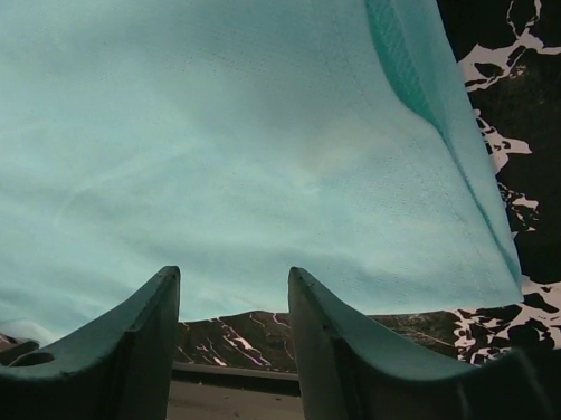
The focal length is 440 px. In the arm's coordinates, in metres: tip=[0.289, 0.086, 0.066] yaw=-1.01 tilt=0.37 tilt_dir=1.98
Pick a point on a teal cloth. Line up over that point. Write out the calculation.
Teal cloth: pixel (101, 115)
Spot straight below the gripper: (283, 169)
Gap right in the image: about -0.087 m
Gap up in the image: about 0.010 m
Image right, in the arm's axes = (cos(yaw), sin(yaw)) = (cos(-1.01), sin(-1.01)) = (0.532, -0.847)
Image up, in the arm's axes = (-sin(yaw), cos(yaw)) = (0.847, 0.532)
Move = gap right * image right + gap up * image up = -0.087 * (0.532, -0.847) + 0.010 * (0.847, 0.532) = (-0.038, 0.079) m
Target = tip + move = (0.289, 0.086) + (-0.038, 0.079) = (0.251, 0.165) m
Distance to move = sqrt((-0.038)^2 + 0.079^2) = 0.088 m
Lined up before moving (within 0.02 m)? 0.088 >= 0.02, so no
